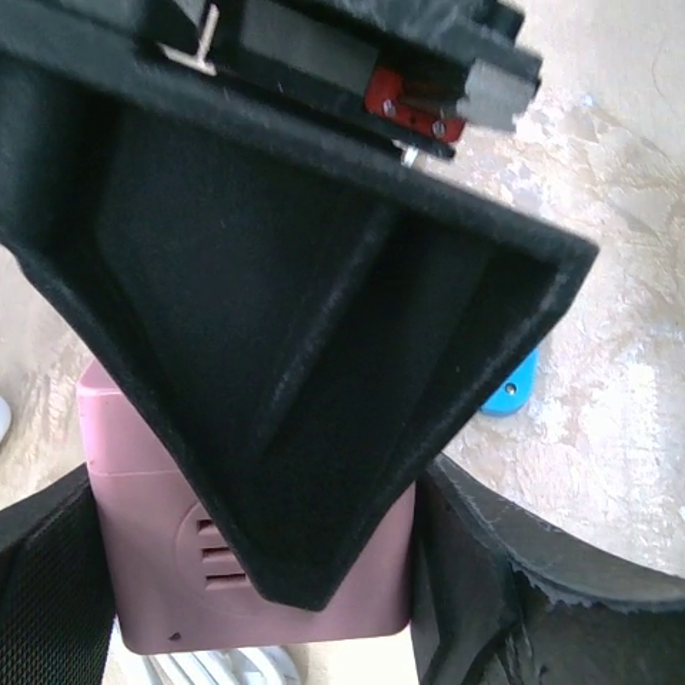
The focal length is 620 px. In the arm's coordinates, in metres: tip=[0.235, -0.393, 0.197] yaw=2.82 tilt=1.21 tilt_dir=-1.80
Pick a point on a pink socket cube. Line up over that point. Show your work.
Pink socket cube: pixel (191, 607)
Going straight down, the gripper lands at: (276, 448)
Offset right in the image ≈ -0.006 m
Offset up in the image ≈ -0.035 m
Image right, in the arm's axes = (cos(yaw), sin(yaw)) = (cos(2.82), sin(2.82)) = (-0.949, 0.316)
Image up, in the arm's axes = (-sin(yaw), cos(yaw)) = (-0.316, -0.949)
Move = offset right · image right + offset up · image up = -0.006 · (-0.949, 0.316) + (-0.035) · (-0.316, -0.949) = (0.017, 0.031) m
Goal = tip + move = (0.235, -0.393) + (0.017, 0.031) = (0.252, -0.362) m
Length of the move = √(0.017² + 0.031²) = 0.035 m
Lined up already (within 0.02 m)? 0.035 ≥ 0.02, so no
